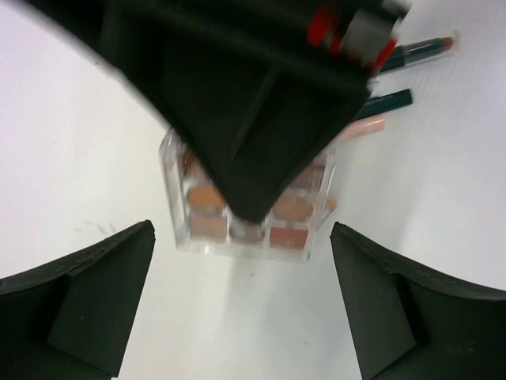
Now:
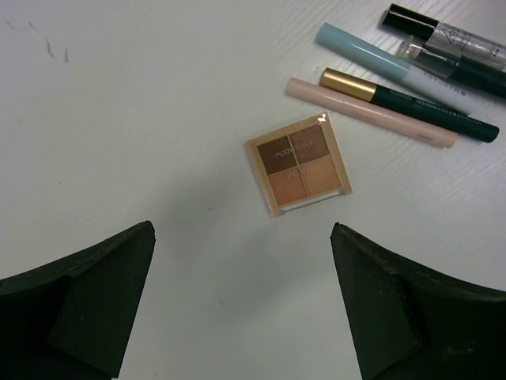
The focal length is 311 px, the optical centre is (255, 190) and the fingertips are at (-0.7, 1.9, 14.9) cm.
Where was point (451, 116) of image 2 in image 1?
[366, 106]
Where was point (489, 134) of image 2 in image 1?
[405, 98]
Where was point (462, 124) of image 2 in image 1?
[380, 105]
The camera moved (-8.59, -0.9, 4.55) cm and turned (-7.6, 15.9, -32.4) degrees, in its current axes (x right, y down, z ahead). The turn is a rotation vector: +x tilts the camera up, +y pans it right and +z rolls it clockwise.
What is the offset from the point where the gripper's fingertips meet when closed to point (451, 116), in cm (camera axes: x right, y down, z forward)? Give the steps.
Same point in image 1: (366, 106)
Lens distortion: small
Corrected for the turn = (366, 106) rotated by (7.6, -15.9, 32.4) degrees = (318, 118)
Parallax in x = 318 - 451 = -133 px
Pixels from centre = 318 - 255 = 63 px
Depth = (focal length * move right - pixels from centre * move ahead) / parallax = (311 * (-8.59) - 63 * 4.55) / (-133) = (-2671.49 - 286.65) / (-133) = -2958.14 / (-133) = 22.2 cm
Right of the camera = (x - centre x) * depth / focal length = (451 - 255) * 22.2 / 311 = 14.0 cm
Down from the camera = (y - centre y) * depth / focal length = (116 - 190) * 22.2 / 311 = -5.3 cm
From the fingertips = (right, down, depth) - fingertips = (14.0, -5.3, 22.2) - (-0.7, 1.9, 14.9) = (14.7, -7.2, 7.3) cm
Would the fingertips close on that exact spot? no
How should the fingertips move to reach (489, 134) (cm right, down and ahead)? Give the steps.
Same point in image 1: (405, 98)
Lens distortion: small
Corrected for the turn = (405, 98) rotated by (7.6, -15.9, 32.4) degrees = (349, 132)
Parallax in x = 349 - 489 = -140 px
Pixels from centre = 349 - 255 = 94 px
Depth = (focal length * move right - pixels from centre * move ahead) / parallax = (311 * (-8.59) - 94 * 4.55) / (-140) = (-2671.49 - 427.7) / (-140) = -3099.19 / (-140) = 22.1 cm
Right of the camera: about 16.9 cm
Down from the camera: about -4.0 cm
From the fingertips = (right, down, depth) - fingertips = (16.9, -4.0, 22.1) - (-0.7, 1.9, 14.9) = (17.6, -5.9, 7.2) cm
Would the fingertips close on that exact spot? no
